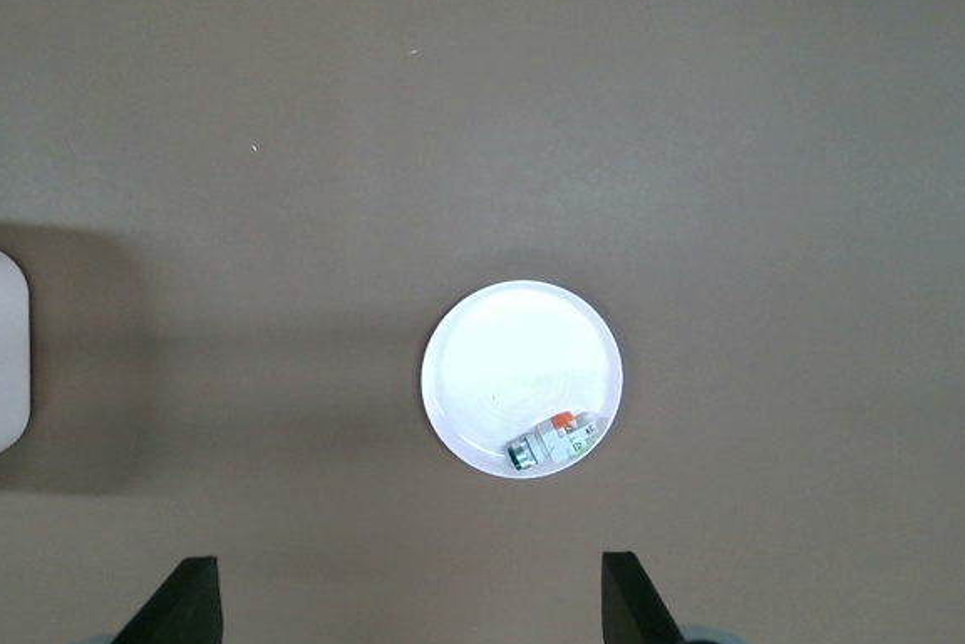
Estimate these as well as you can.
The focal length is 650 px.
[INFO] the plate @ <520, 353> axial distance ahead of gripper: 0.443 m
[INFO] left or right from the jaws to the plate @ <520, 353>: right
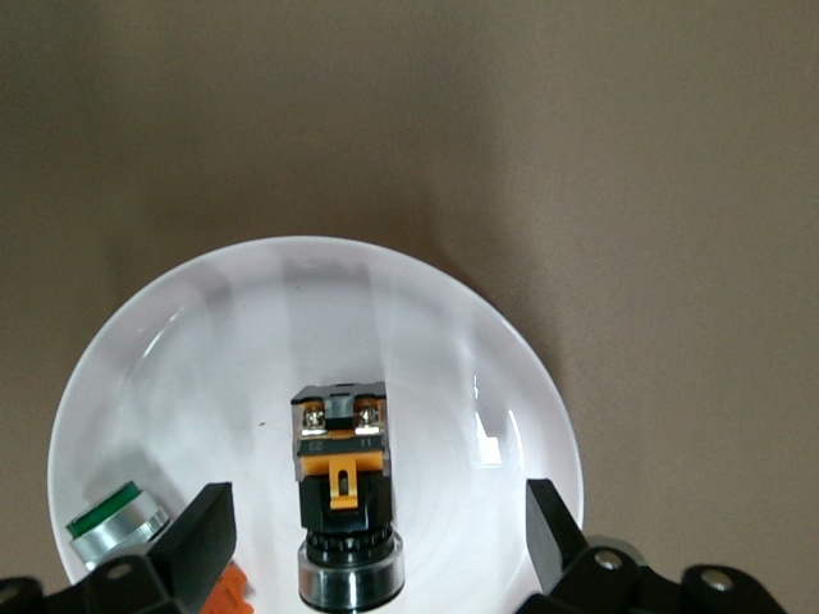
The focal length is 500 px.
[INFO] the white plate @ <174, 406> axial distance ahead of gripper: 0.021 m
[INFO] left or right from the jaws to the white plate: left
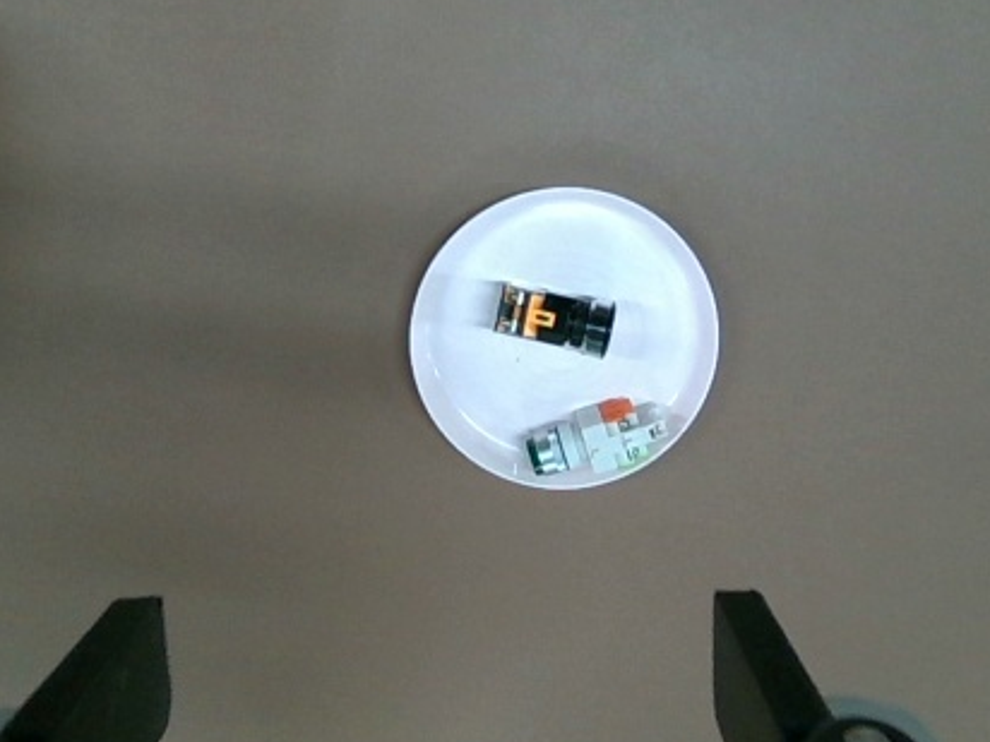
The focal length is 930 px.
[INFO] the white plate @ <582, 243> axial distance ahead of gripper: 0.401 m
[INFO] left or right from the jaws to the white plate @ <582, 243>: right
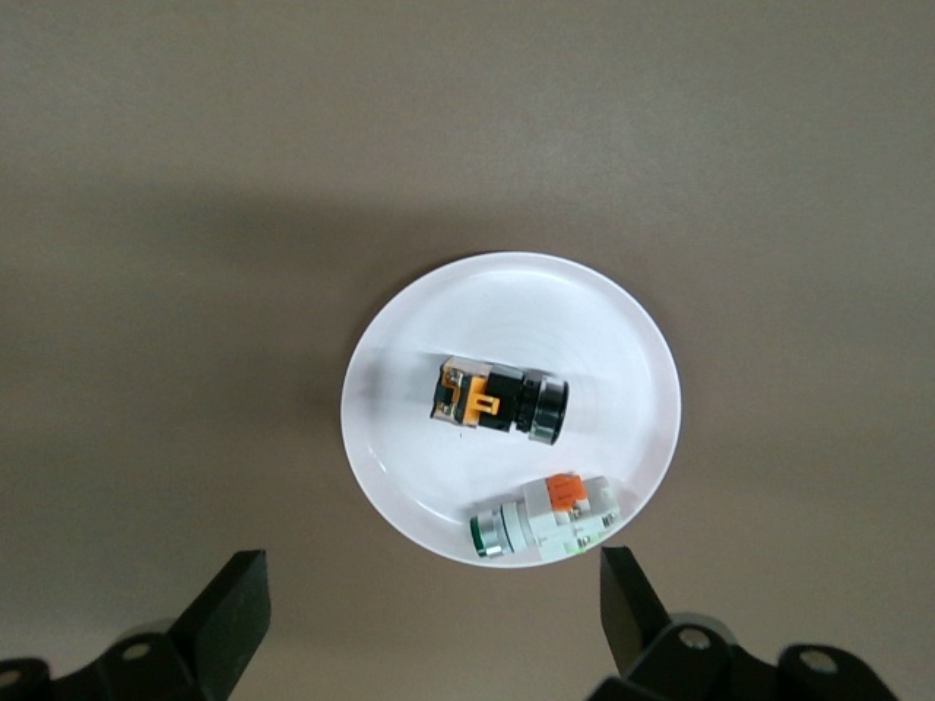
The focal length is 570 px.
[INFO] the white plate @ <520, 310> axial distance ahead of gripper: 0.150 m
[INFO] left or right from the jaws to the white plate: right
